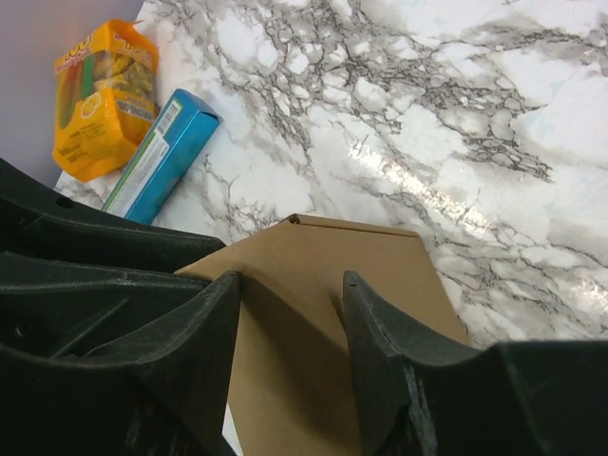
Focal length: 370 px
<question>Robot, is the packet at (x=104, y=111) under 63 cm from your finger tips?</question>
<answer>Yes.</answer>
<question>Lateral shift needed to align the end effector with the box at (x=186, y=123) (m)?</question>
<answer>0.120 m to the left.</answer>
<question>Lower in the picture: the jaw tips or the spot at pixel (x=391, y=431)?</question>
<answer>The spot at pixel (x=391, y=431).</answer>
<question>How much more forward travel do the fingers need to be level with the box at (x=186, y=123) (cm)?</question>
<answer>Approximately 26.4 cm.</answer>
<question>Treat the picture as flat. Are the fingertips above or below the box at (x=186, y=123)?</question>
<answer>Below.</answer>
